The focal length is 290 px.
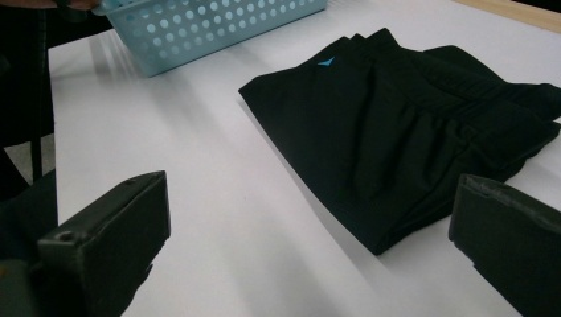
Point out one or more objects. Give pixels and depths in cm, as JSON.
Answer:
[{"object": "garment", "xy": [404, 124], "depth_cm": 21.7}]

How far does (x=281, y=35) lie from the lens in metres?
0.376

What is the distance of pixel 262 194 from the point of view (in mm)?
215

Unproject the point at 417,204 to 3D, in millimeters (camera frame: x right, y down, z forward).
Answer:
(77, 26, 161)

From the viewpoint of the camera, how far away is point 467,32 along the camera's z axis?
32.7 cm

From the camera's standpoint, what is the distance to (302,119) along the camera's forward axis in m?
0.247

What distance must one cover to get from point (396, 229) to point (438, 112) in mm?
101

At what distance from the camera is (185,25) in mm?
326

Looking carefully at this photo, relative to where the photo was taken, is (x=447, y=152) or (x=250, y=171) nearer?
(x=447, y=152)

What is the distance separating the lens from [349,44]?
0.302 meters

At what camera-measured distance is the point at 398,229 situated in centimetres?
15.9

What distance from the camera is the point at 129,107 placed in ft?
1.026

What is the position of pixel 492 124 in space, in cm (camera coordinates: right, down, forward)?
(13.0, -2.0, 17.4)

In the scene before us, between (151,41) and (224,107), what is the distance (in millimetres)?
120

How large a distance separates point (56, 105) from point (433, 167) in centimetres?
39.7

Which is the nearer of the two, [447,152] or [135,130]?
[447,152]

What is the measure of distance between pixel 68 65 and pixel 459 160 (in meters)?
0.480

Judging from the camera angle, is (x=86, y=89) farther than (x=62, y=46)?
No
